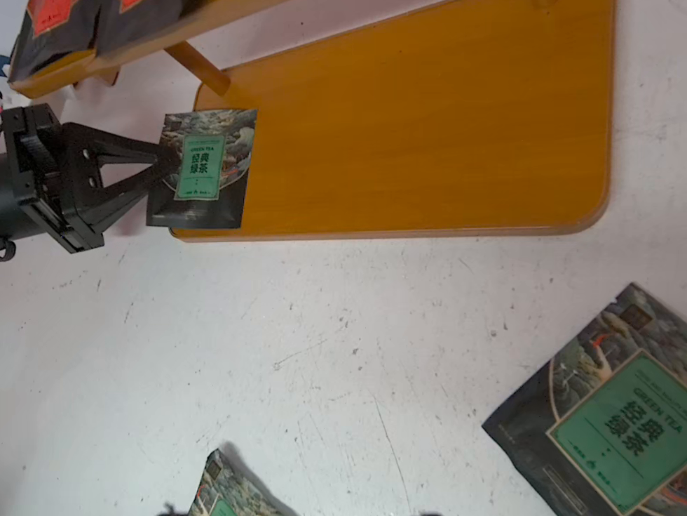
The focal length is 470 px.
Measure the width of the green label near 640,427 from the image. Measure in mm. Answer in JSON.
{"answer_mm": 49}
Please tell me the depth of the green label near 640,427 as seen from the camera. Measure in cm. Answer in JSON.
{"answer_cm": 18.6}
